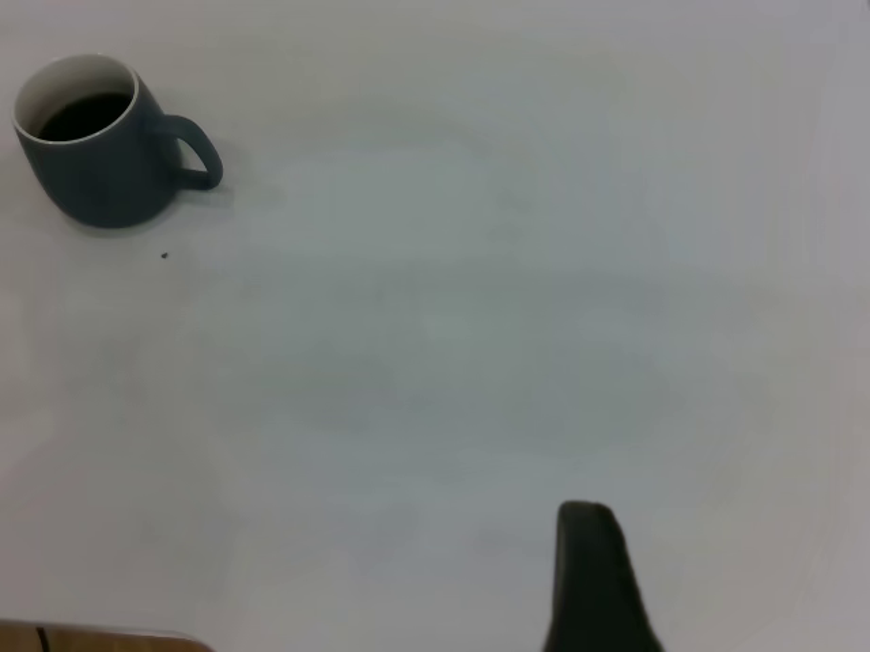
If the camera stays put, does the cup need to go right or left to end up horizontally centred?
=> right
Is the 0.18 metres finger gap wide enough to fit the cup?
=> yes
